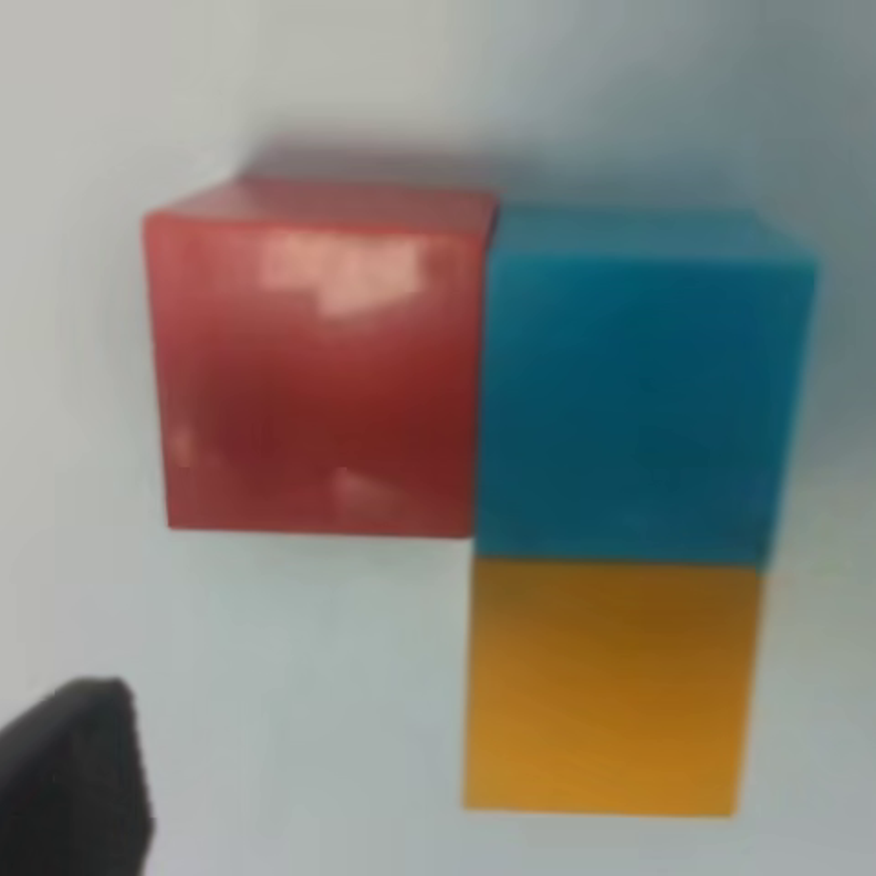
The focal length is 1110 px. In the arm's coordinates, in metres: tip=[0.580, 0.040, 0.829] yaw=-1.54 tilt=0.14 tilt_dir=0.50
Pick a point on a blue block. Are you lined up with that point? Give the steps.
Blue block: pixel (645, 333)
Where the gripper would land: (550, 623)
Error right in the picture: about 0.010 m
Error up in the picture: about 0.039 m
Picture right, in the arm's axes = (cos(yaw), sin(yaw)) = (cos(-1.54), sin(-1.54)) = (0.031, -1.000)
Picture up, in the arm's axes = (-sin(yaw), cos(yaw)) = (1.000, 0.031)
Move = error right * picture right + error up * picture up = 0.010 * (0.031, -1.000) + 0.039 * (1.000, 0.031) = (0.039, -0.009) m
Goal = tip + move = (0.580, 0.040) + (0.039, -0.009) = (0.619, 0.031) m
Length of the move = sqrt(0.039^2 + (-0.009)^2) = 0.040 m
Lined up (within 0.02 m)? 0.040 >= 0.02, so no
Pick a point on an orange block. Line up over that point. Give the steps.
Orange block: pixel (614, 670)
Where the gripper would land: (550, 623)
Error right in the picture: about 0.008 m
Error up in the picture: about -0.006 m
Picture right, in the arm's axes = (cos(yaw), sin(yaw)) = (cos(-1.54), sin(-1.54)) = (0.031, -1.000)
Picture up, in the arm's axes = (-sin(yaw), cos(yaw)) = (1.000, 0.031)
Move = error right * picture right + error up * picture up = 0.008 * (0.031, -1.000) + (-0.006) * (1.000, 0.031) = (-0.006, -0.008) m
Goal = tip + move = (0.580, 0.040) + (-0.006, -0.008) = (0.574, 0.032) m
Length of the move = sqrt((-0.006)^2 + (-0.008)^2) = 0.010 m
Already lined up (within 0.02 m)? 0.010 < 0.02, so yes
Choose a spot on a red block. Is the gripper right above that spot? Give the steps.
Red block: pixel (316, 305)
Where the gripper would land: (550, 623)
Error right in the picture: about -0.028 m
Error up in the picture: about 0.041 m
Picture right, in the arm's axes = (cos(yaw), sin(yaw)) = (cos(-1.54), sin(-1.54)) = (0.031, -1.000)
Picture up, in the arm's axes = (-sin(yaw), cos(yaw)) = (1.000, 0.031)
Move = error right * picture right + error up * picture up = -0.028 * (0.031, -1.000) + 0.041 * (1.000, 0.031) = (0.040, 0.029) m
Goal = tip + move = (0.580, 0.040) + (0.040, 0.029) = (0.620, 0.069) m
Length of the move = sqrt(0.040^2 + 0.029^2) = 0.049 m
Lined up (within 0.02 m)? 0.049 >= 0.02, so no
